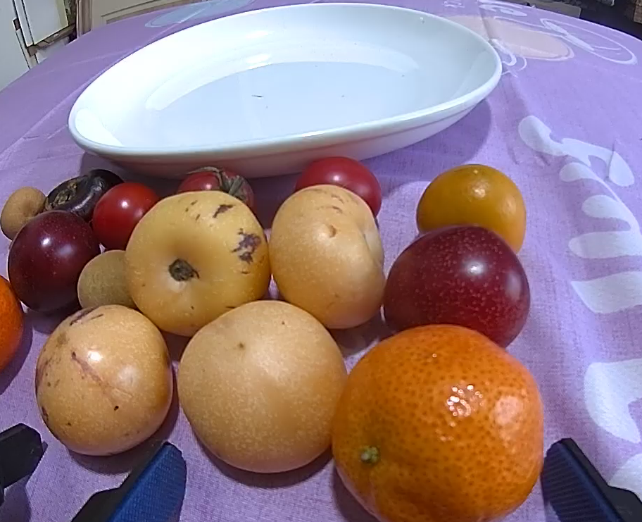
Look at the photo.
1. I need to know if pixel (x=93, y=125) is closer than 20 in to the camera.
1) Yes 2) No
1) Yes
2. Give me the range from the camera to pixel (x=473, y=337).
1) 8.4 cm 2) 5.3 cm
1) 8.4 cm
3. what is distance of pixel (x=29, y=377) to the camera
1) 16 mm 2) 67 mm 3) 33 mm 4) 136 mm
4) 136 mm
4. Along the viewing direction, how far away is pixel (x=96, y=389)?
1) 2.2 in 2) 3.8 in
2) 3.8 in
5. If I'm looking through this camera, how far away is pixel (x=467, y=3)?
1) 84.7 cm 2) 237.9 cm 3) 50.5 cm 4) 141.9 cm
3) 50.5 cm
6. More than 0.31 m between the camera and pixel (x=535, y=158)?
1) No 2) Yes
1) No
